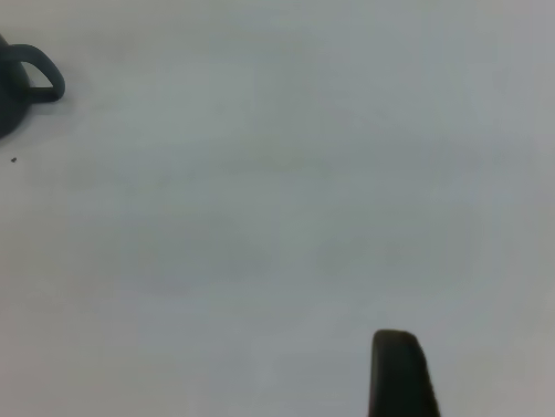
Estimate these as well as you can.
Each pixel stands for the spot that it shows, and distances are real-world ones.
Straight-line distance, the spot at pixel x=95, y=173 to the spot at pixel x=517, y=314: 343 mm.
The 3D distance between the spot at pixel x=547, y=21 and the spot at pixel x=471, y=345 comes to 321 mm.
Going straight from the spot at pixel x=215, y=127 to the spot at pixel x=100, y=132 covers 97 mm.
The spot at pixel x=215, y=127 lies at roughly 568 mm from the camera.
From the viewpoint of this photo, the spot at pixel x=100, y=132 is 566 mm away.
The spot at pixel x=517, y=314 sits 491 mm from the camera.
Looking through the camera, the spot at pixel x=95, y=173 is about 548 mm away.
